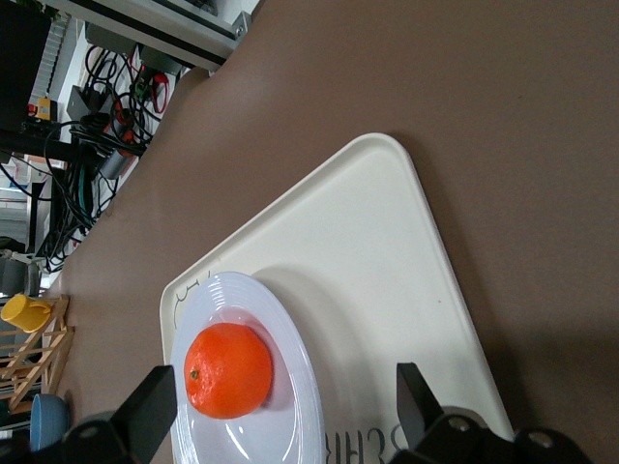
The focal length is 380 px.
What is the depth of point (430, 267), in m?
0.216
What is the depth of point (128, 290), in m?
0.607
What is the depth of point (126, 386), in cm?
58.1
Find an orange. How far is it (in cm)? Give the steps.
Position in the image: (229, 369)
Endpoints: (228, 323), (228, 419)
Span in pixels = 419 - 323 = 96 px
Physical span: about 7.2 cm
Distance = focal length * physical span / span in pixels = 380 * 7.2 / 96 = 28.5 cm
